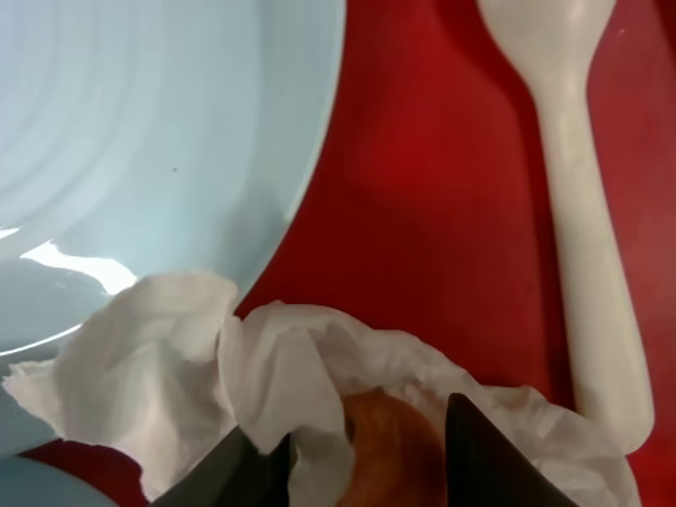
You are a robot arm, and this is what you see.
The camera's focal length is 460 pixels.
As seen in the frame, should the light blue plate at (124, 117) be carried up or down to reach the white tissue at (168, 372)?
down
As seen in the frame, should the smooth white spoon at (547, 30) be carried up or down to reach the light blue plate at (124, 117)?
down
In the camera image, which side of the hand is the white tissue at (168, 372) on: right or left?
left
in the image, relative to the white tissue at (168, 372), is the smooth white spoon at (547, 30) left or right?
right
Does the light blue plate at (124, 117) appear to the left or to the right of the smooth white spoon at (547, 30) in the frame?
left
